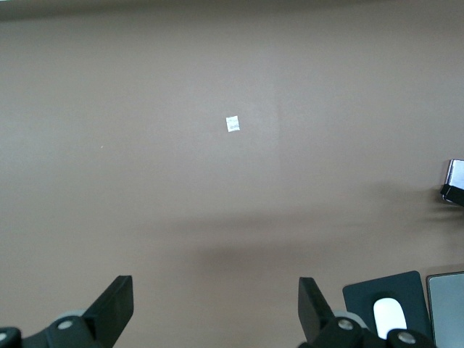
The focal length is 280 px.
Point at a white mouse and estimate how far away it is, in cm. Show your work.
Location: (388, 315)
Edges: (374, 320), (404, 314)
Span in pixels = √((404 − 374)² + (320 − 314)²) = 31 px
Actual span ≈ 5.9 cm
Distance from the camera = focal length × actual span / span in pixels = 280 × 5.9 / 31 = 53.3 cm
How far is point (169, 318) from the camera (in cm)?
60.5
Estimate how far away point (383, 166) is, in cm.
56.7
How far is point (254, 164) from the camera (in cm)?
57.7
